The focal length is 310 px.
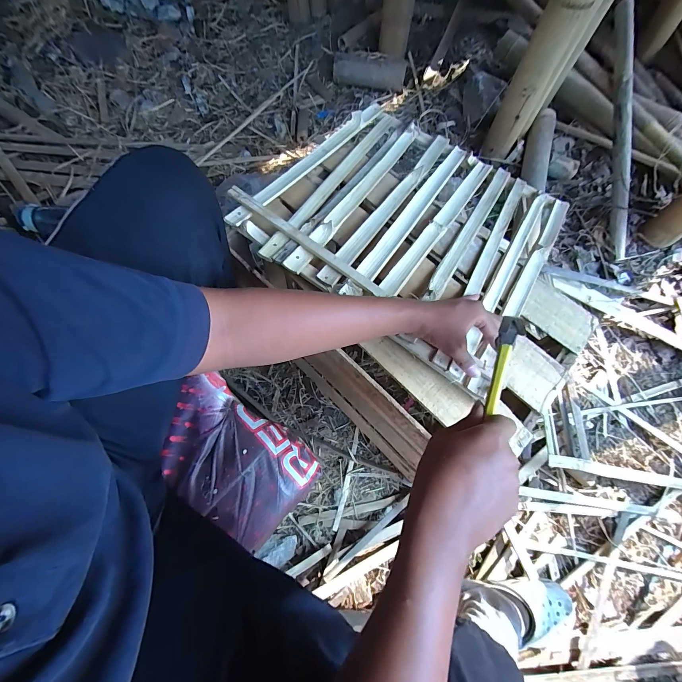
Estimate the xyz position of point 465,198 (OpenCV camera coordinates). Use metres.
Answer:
(0.244, -0.280, 0.604)

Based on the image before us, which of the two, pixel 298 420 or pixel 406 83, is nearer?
pixel 298 420

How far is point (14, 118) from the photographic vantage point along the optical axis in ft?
3.024

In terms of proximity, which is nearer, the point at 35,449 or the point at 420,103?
the point at 35,449

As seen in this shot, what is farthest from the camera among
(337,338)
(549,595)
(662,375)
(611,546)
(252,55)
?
(252,55)

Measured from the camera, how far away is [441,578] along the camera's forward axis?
22.9 cm

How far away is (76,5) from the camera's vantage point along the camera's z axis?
1055 millimetres

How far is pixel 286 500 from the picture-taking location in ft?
1.694

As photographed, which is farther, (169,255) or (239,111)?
(239,111)

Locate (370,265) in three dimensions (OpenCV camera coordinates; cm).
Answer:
(4.8, -12.2, 49.9)

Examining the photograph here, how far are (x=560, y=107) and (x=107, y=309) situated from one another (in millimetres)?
1439

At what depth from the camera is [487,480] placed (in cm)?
26.3

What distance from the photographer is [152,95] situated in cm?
103.2

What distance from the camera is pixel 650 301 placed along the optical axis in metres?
0.863

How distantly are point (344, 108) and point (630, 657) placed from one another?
5.440 ft

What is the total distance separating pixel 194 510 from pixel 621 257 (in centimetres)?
127.6

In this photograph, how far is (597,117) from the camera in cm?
101.7

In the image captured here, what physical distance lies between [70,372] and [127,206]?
0.758 feet

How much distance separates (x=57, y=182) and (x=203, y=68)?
667 mm

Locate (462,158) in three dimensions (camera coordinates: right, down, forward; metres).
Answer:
(0.262, -0.393, 0.660)

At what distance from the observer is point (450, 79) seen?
1.149 metres

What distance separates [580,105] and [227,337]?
4.505ft

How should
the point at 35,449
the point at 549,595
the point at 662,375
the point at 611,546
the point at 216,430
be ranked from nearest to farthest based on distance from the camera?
the point at 35,449, the point at 216,430, the point at 549,595, the point at 611,546, the point at 662,375
